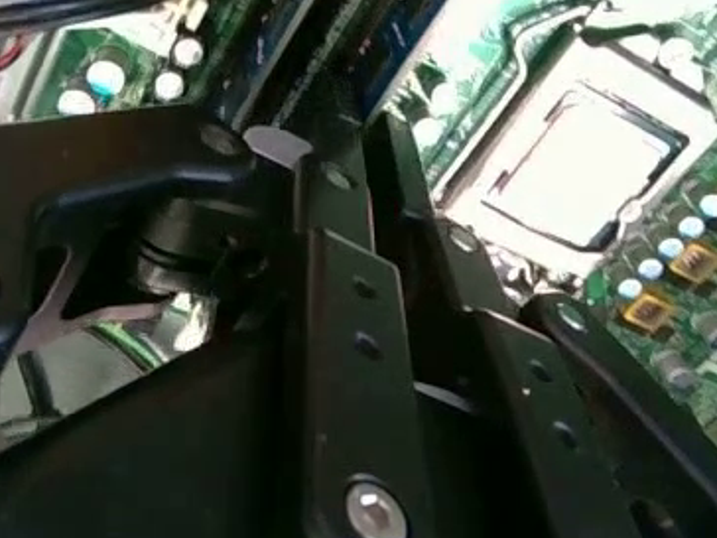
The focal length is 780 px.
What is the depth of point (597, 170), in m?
0.18
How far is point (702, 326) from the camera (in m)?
0.21
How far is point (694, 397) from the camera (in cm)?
23.3
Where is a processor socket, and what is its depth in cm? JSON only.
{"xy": [603, 133], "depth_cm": 17.8}
